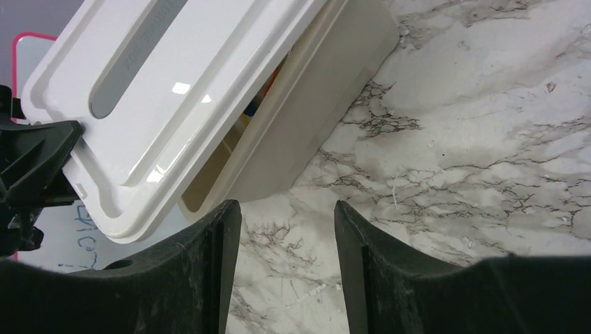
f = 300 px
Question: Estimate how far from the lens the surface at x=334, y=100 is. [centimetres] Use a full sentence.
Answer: From the viewpoint of this photo, the surface at x=334, y=100 is 31.2cm away.

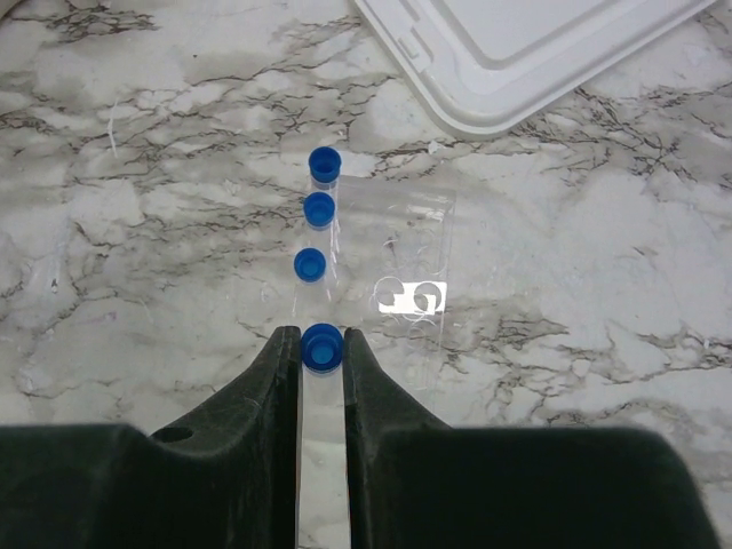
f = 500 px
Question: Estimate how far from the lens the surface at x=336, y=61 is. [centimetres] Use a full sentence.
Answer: From the viewpoint of this photo, the surface at x=336, y=61 is 30.5cm away.

